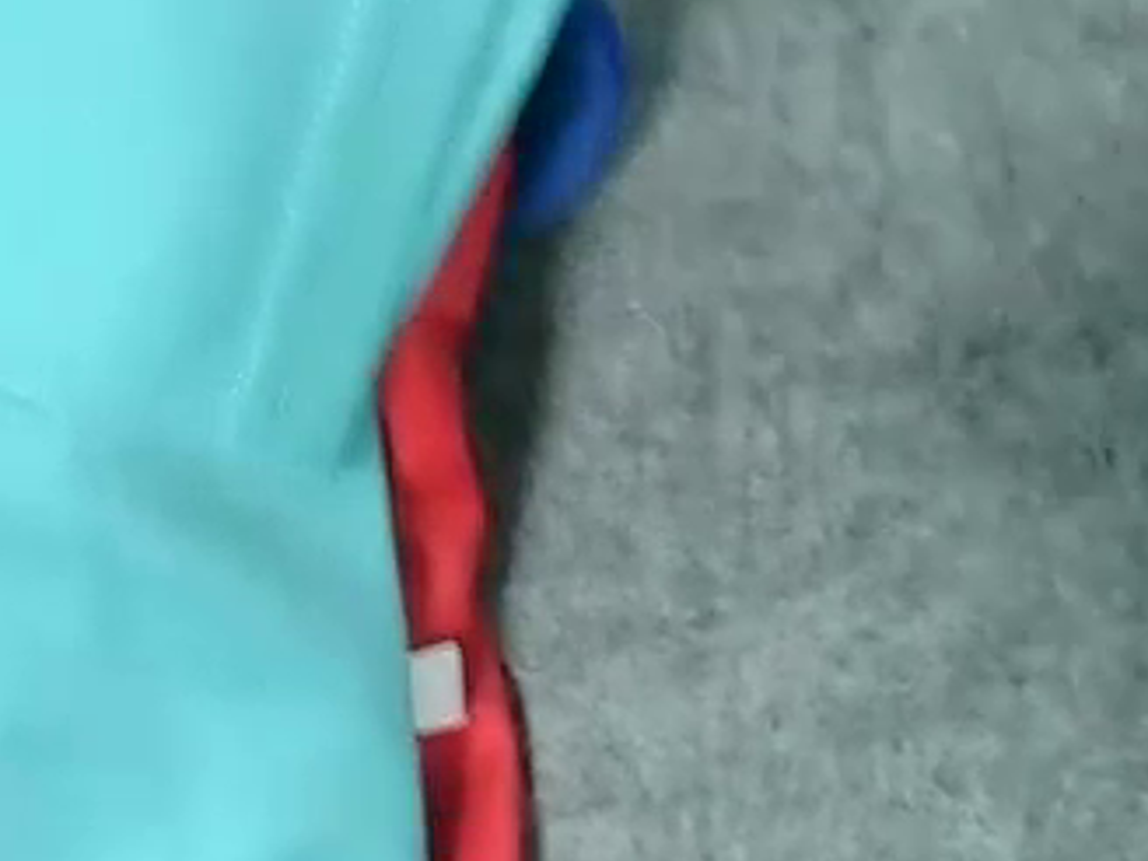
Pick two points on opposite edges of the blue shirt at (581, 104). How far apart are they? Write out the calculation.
Physical size ≈ 3.5 cm
Edges: (523, 235), (619, 21)
Apparent size = √((619 − 523)² + (235 − 21)²) = 235 px
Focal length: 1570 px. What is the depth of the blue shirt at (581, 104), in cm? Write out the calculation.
Depth = focal length × physical size / apparent size = 1570 × 3.5 / 235 = 23.4 cm
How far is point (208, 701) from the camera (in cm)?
23.3
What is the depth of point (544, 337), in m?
0.261
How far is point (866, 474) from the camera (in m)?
0.250
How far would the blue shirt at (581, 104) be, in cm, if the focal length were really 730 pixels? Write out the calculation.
Depth = focal length × physical size / apparent size = 730 × 3.5 / 235 = 10.9 cm
